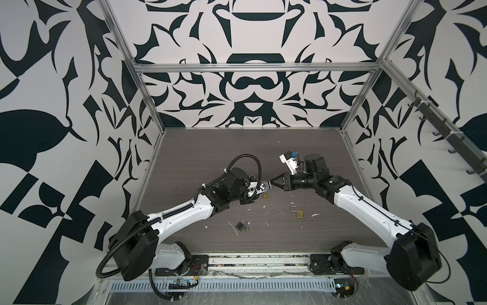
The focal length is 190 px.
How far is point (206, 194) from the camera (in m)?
0.59
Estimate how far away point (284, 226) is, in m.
0.86
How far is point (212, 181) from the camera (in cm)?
65.1
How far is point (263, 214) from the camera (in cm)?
89.4
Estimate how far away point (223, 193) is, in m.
0.64
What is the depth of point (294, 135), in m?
1.25
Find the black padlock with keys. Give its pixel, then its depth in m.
(242, 226), 0.850 m
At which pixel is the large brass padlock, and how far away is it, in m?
(300, 213), 0.882 m
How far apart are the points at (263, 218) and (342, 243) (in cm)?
32.5
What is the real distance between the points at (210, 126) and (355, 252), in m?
1.01
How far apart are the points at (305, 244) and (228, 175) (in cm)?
48.5
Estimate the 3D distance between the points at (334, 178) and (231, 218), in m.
0.49
